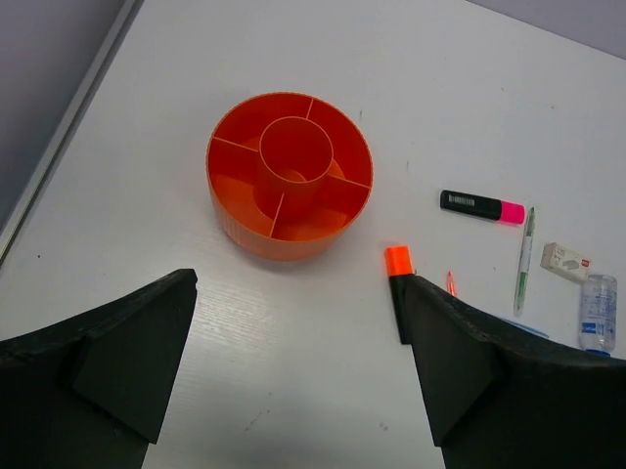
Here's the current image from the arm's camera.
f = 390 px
- For the next grasp on the marker at (x=483, y=207), shift left or shift right? Return JSON.
- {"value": "right"}
- Looking down the gripper's axis, how far ahead of the tips is the marker at (x=483, y=207) (millimetres)? Return JSON.
- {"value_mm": 239}
